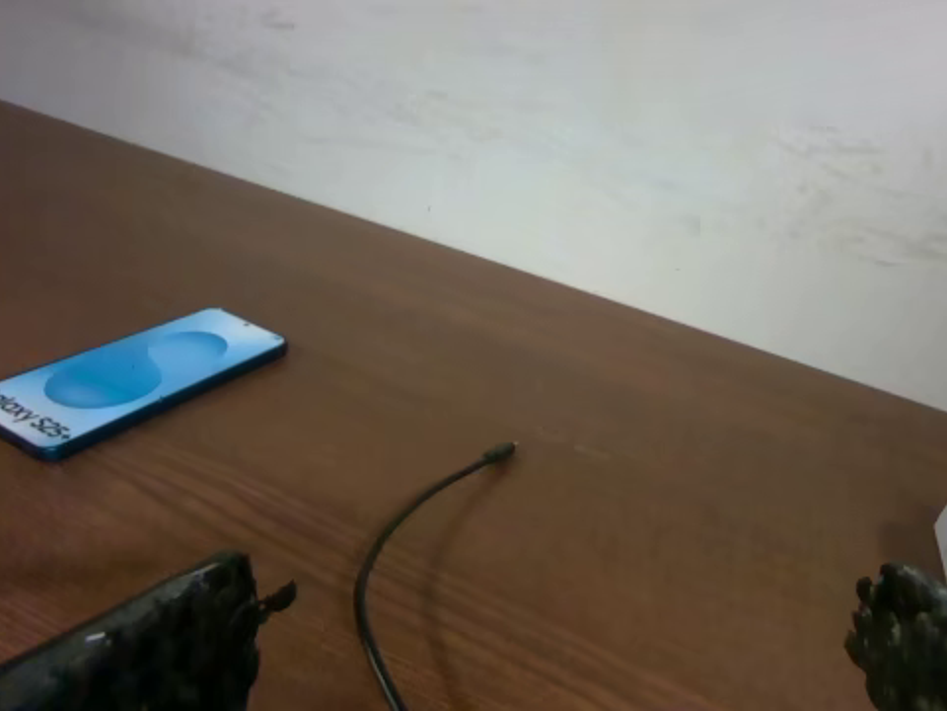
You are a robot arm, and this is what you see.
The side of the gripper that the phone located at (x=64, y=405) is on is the left.
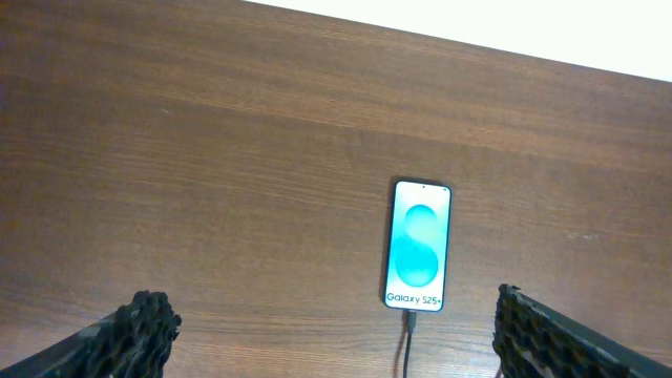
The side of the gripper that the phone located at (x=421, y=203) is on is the right.
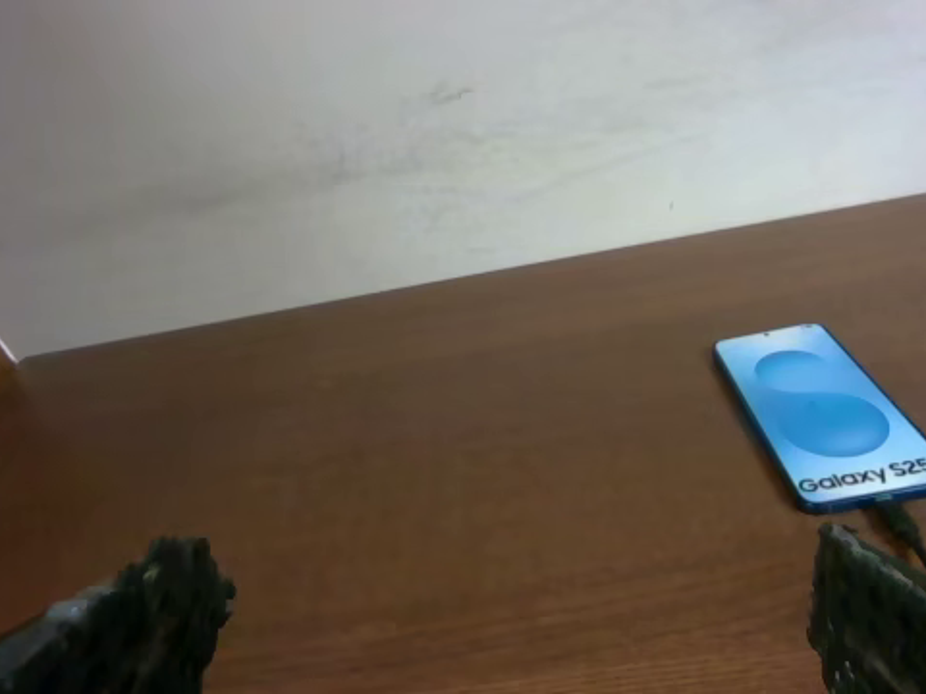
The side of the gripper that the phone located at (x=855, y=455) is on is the right.
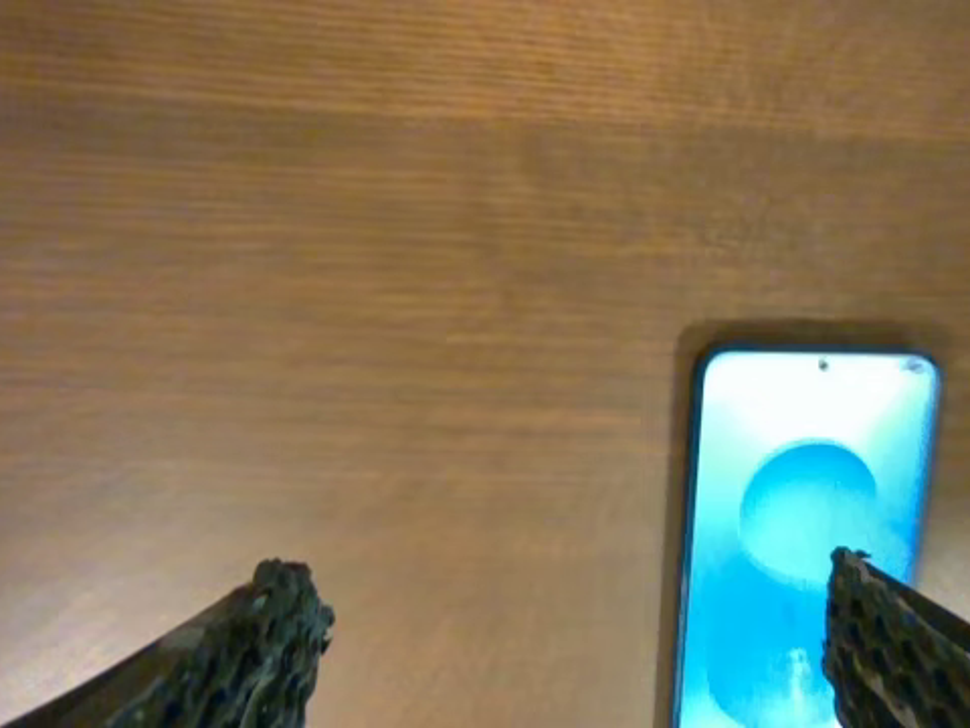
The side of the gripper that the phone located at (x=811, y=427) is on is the right.
